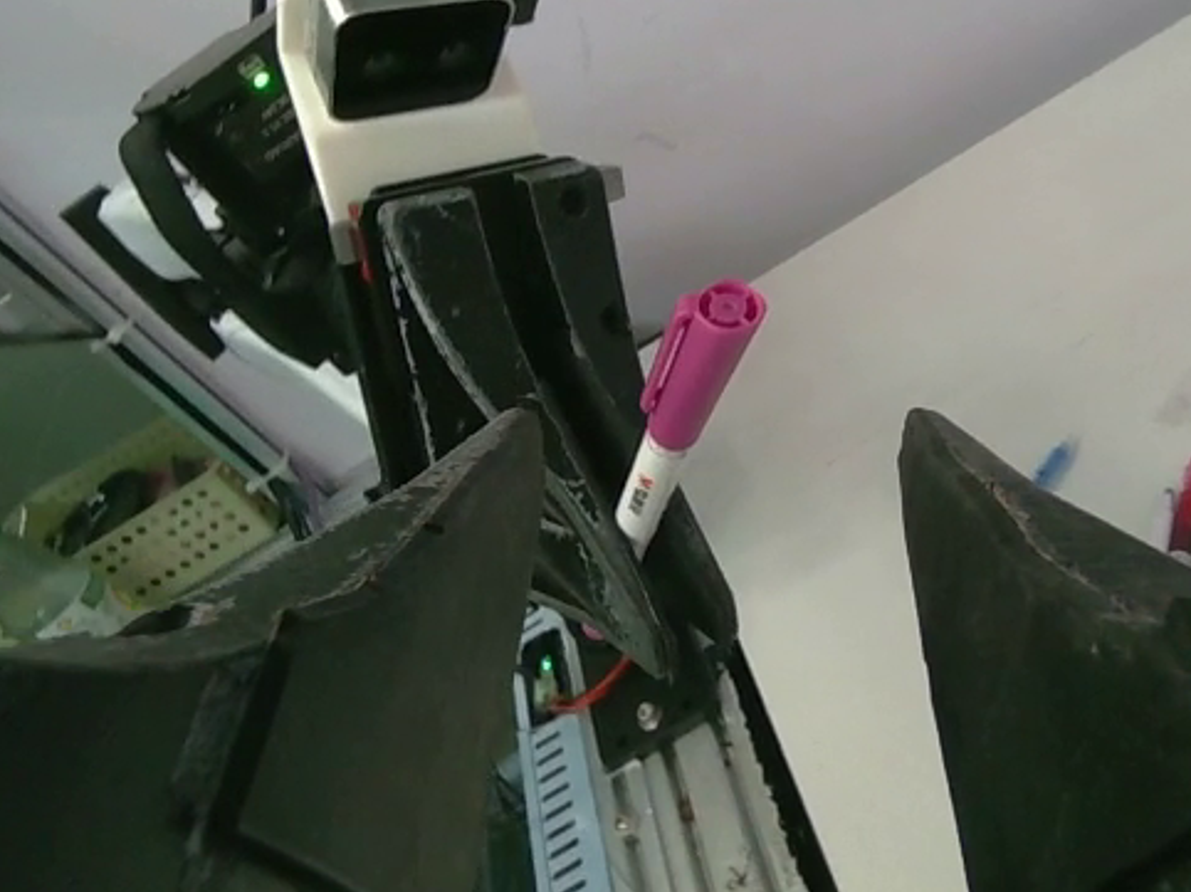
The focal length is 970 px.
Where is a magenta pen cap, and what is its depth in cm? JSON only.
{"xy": [710, 332], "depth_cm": 16.4}
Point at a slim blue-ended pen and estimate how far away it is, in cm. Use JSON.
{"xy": [1061, 455], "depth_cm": 52.5}
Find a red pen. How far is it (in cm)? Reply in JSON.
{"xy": [1187, 510], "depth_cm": 46.7}
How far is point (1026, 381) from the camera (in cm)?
57.8
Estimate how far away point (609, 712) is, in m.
0.531
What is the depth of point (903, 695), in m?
0.469
